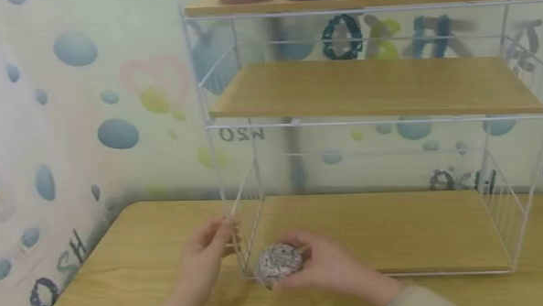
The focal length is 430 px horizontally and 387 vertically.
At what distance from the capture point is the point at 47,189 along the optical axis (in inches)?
26.83

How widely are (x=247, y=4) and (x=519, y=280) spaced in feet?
1.785

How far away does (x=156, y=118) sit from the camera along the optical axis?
78.4cm

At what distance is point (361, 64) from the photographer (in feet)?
2.113

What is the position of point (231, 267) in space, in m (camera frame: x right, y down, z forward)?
(-0.056, 0.187, 0.672)

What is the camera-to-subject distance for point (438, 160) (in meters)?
0.740

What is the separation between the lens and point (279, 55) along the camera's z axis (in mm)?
666

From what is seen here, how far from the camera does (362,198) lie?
29.45 inches

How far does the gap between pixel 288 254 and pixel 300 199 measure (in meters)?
0.224

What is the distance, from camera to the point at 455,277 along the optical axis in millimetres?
598

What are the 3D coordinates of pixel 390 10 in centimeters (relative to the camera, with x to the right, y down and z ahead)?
(17.6, -23.6, 61.7)

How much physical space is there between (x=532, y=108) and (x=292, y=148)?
16.28 inches

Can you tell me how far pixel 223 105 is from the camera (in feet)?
1.723

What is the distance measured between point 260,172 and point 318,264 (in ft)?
0.987

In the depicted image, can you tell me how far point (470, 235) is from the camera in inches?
25.04

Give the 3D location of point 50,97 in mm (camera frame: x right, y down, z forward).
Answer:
(-329, -94, 705)
